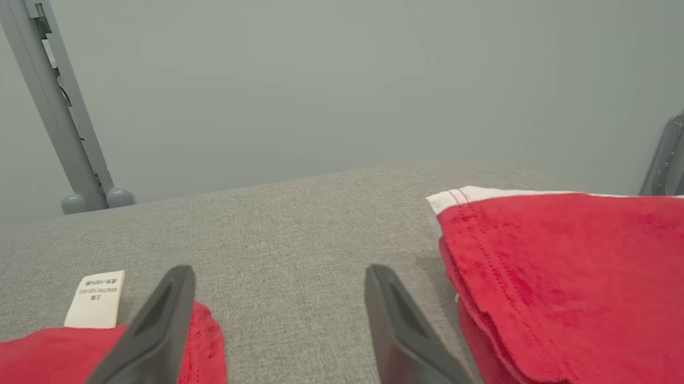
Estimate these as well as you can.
Camera distance of point 82,363 in cm? A rough figure will do. Digits only.

16

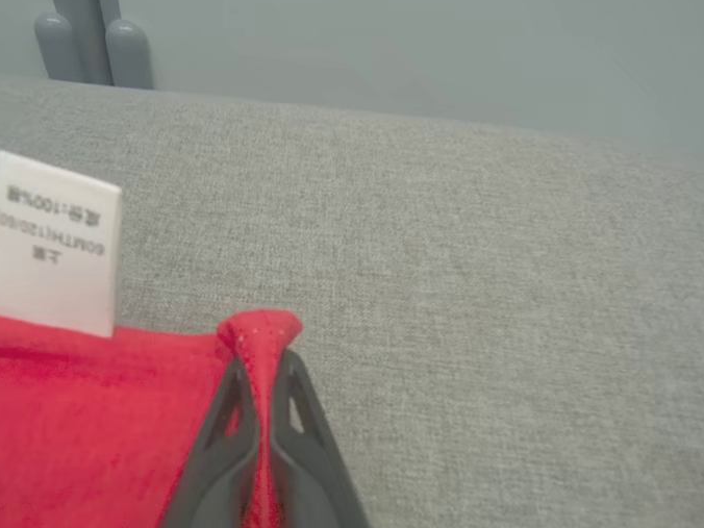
Camera distance of point 139,123 in cm? A rough figure will do. Digits only.

19

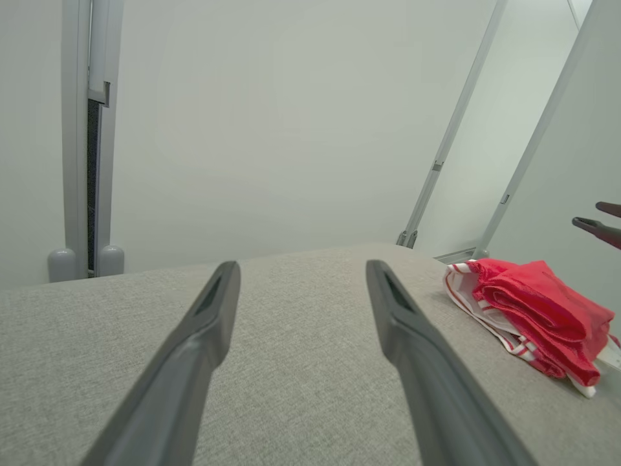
Camera distance of point 250,41 in cm? A rough figure will do. Digits only.

55

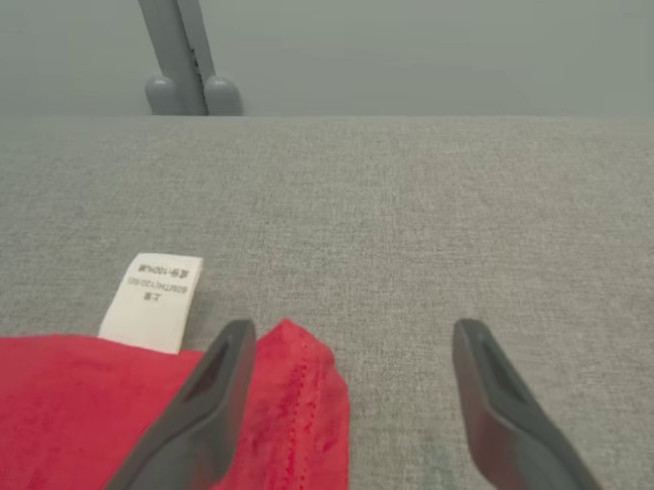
Camera distance of point 196,297 in cm? A rough figure will do. Digits only.

17

